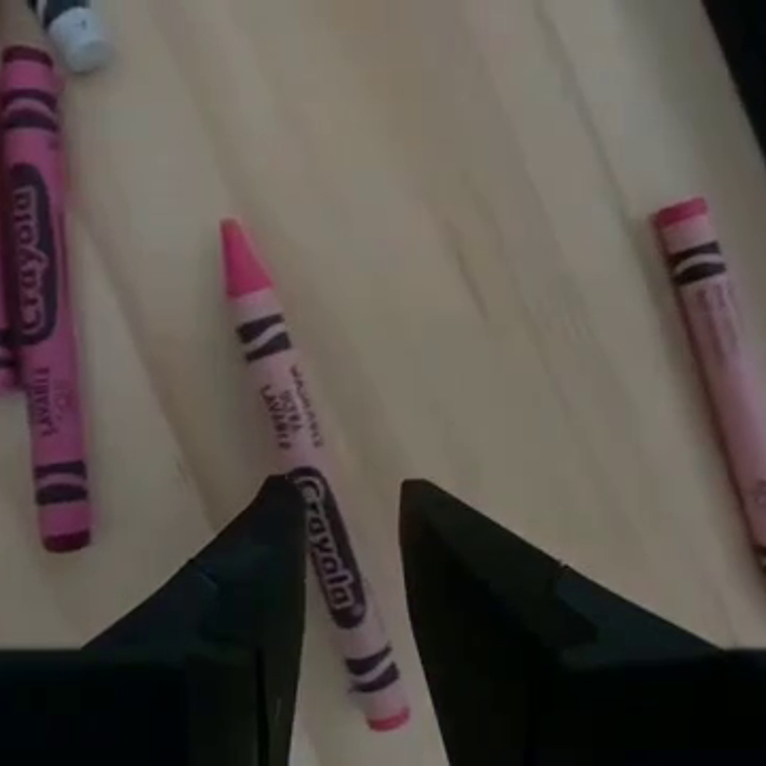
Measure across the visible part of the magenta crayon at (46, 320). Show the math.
Actual size ≈ 8.3 cm
Edge pixels: (26, 46), (63, 549)
Size in the image = √((63 − 26)² + (549 − 46)²) = 504 px
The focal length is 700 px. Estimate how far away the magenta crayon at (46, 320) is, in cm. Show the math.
Distance from the camera = focal length × actual size / size in the image = 700 × 8.3 / 504 = 11.5 cm
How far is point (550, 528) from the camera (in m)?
0.132
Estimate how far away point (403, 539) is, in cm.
10.2
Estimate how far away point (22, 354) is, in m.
0.113
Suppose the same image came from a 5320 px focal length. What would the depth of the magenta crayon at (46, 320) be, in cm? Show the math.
Distance from the camera = focal length × actual size / size in the image = 5320 × 8.3 / 504 = 87.6 cm
